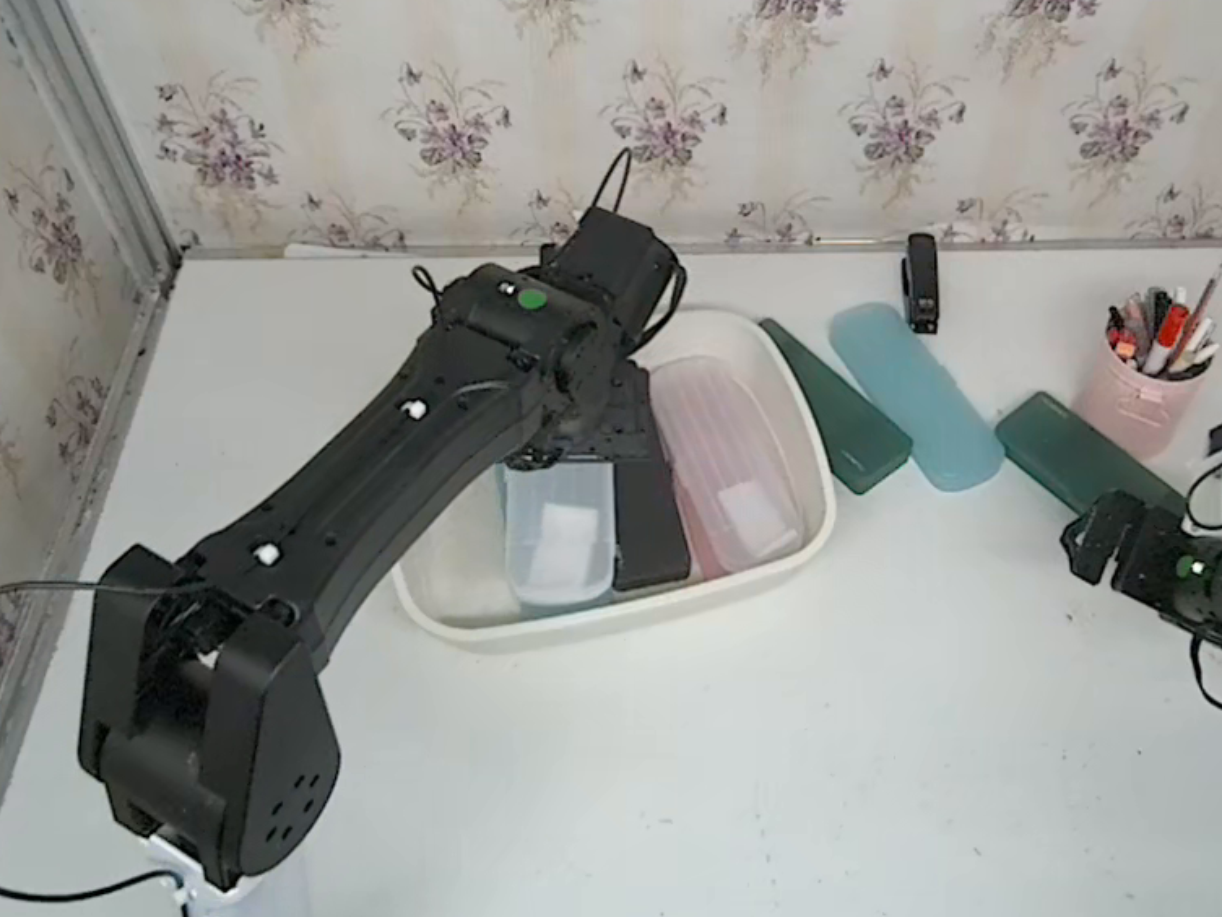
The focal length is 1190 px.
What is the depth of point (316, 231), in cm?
124.3
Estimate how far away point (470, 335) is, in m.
0.598
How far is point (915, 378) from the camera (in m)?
1.130
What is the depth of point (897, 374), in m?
1.132
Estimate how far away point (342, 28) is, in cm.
106.9
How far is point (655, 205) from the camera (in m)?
1.222
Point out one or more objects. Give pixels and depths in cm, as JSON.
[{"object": "pink pen cup", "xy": [1157, 347], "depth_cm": 101.5}, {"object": "small black device", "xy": [920, 277], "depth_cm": 117.0}]
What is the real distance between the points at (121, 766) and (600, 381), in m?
0.285
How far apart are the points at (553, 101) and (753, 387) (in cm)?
33.7
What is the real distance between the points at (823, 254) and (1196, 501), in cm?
53.9
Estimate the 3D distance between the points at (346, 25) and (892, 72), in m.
0.507
